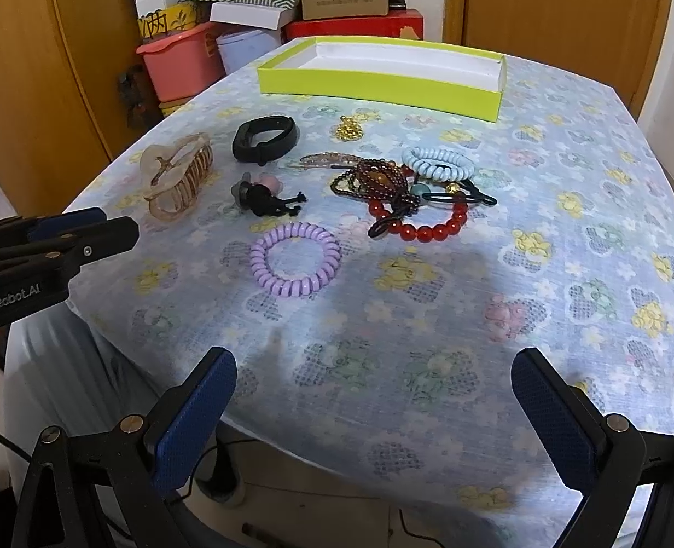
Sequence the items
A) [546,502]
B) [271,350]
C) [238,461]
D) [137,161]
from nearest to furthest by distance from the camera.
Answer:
[546,502] → [271,350] → [137,161] → [238,461]

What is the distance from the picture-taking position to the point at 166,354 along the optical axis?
16.5 centimetres

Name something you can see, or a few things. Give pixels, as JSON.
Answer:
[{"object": "pale blue coil tie", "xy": [438, 163]}, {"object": "red bead bracelet", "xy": [423, 224]}]

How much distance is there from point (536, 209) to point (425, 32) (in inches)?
40.00

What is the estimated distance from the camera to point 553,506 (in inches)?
3.77

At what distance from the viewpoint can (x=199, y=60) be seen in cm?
77.0

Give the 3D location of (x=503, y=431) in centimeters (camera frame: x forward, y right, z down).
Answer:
(12.3, 7.1, 7.0)

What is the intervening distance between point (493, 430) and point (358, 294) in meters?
0.097

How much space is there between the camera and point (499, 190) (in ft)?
0.710

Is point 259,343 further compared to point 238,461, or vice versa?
point 238,461

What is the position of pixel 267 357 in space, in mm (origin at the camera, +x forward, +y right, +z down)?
(159, -34, 41)

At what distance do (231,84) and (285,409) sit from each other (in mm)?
436

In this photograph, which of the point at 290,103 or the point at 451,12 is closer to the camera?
the point at 290,103

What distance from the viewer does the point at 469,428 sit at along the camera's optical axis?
0.127 m

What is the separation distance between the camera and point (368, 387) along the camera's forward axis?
14.6 centimetres

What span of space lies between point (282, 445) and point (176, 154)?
0.219m

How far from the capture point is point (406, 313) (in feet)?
0.549

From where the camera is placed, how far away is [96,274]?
208mm
